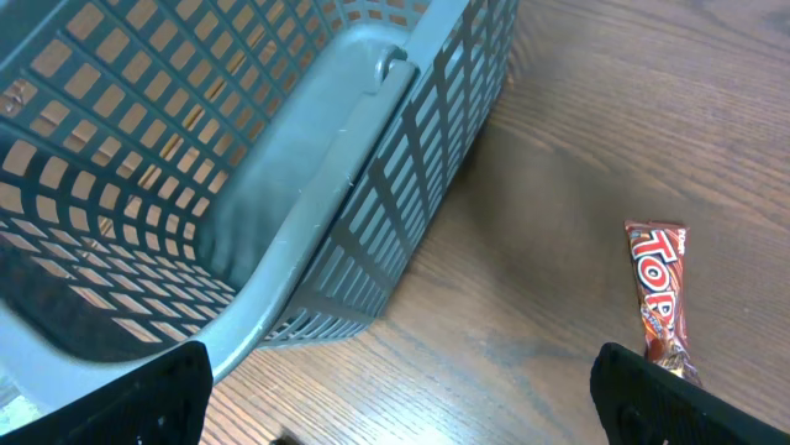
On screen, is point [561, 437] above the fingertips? No.
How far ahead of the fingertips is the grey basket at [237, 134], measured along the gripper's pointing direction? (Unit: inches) 14.6 inches forward.
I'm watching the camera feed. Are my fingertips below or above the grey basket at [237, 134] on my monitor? The fingertips appear below the grey basket at [237, 134] in the camera image.
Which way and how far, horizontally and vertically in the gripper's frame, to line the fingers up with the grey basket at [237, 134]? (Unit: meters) Go 0.179 meters to the left and 0.034 meters down.
